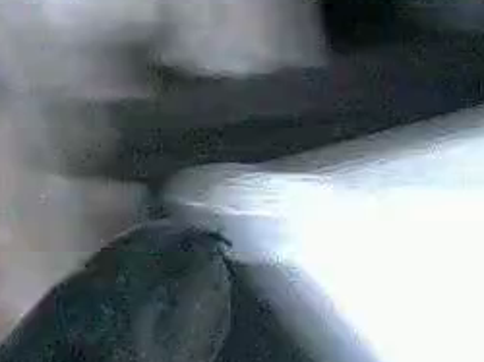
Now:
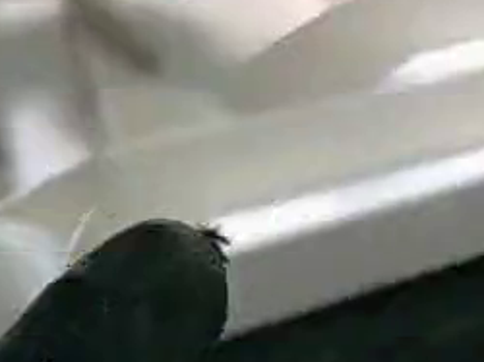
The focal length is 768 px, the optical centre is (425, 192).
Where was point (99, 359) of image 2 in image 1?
on the gripper
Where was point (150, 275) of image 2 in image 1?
on the gripper
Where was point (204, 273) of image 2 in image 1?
on the gripper
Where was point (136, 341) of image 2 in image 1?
on the gripper
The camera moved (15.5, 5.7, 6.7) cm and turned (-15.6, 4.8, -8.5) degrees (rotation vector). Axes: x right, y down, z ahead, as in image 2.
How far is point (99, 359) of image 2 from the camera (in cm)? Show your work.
In image 1: it moves with the camera, so can't triangulate
Depth ≈ 6.8 cm
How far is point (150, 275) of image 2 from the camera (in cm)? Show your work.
In image 1: it moves with the camera, so can't triangulate
Depth ≈ 7.9 cm
